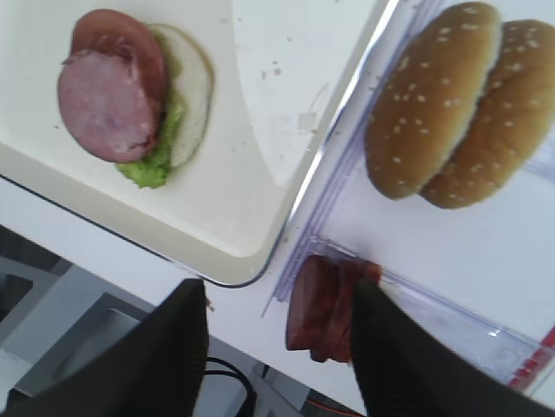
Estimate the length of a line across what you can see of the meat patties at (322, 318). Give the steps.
True size: about 6.0 cm
Endpoints: (310, 355), (344, 259)
Apparent size = sqrt((344 - 310)^2 + (355 - 259)^2) = 102 px
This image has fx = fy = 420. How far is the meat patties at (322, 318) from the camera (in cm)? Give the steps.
Depth = focal length * true size / apparent size = 420 * 6.0 / 102 = 24.7 cm
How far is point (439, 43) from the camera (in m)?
0.163
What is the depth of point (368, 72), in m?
0.245
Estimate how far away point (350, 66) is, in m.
0.242
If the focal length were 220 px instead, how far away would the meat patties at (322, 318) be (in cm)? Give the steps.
Depth = focal length * true size / apparent size = 220 * 6.0 / 102 = 12.9 cm
